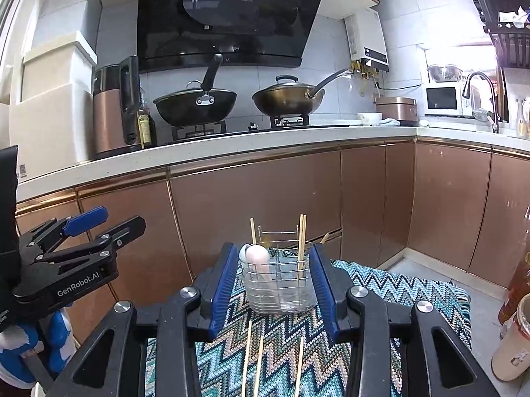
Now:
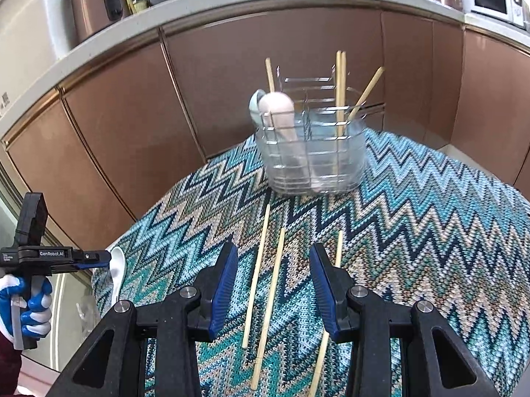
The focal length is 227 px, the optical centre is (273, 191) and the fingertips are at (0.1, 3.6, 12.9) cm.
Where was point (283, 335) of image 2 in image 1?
out of view
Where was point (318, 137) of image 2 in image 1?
[285, 279]
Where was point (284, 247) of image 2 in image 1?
[263, 348]
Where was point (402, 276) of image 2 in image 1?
[346, 361]
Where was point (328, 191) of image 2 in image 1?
[293, 311]
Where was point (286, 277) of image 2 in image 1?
[266, 366]
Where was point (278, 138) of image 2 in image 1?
[259, 279]
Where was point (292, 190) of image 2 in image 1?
[267, 310]
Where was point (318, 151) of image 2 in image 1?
[286, 287]
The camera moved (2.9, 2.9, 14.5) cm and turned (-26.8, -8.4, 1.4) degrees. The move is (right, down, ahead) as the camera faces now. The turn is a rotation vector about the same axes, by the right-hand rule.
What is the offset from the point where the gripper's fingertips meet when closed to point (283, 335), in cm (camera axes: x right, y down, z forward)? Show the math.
Match in image 1: out of view, so can't triangulate
Estimated depth ≈ 18.6 cm
Right of the camera ≈ 1.0 cm
Down from the camera ≈ 13.8 cm
From the fingertips = (right, down, depth) − fingertips = (1.0, 13.8, 18.6) − (0.1, 3.6, 12.9) = (0.9, 10.2, 5.7) cm
Is that point where the fingertips would close? no
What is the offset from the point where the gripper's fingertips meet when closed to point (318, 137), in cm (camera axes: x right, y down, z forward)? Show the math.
Match in image 1: (285, 279)
Lens distortion: too large to triangulate
Estimated depth ≈ 25.5 cm
Right of the camera ≈ 5.2 cm
Down from the camera ≈ -6.3 cm
From the fingertips = (right, down, depth) − fingertips = (5.2, -6.3, 25.5) − (0.1, 3.6, 12.9) = (5.1, -9.9, 12.6) cm
Is that point where the fingertips would close? no
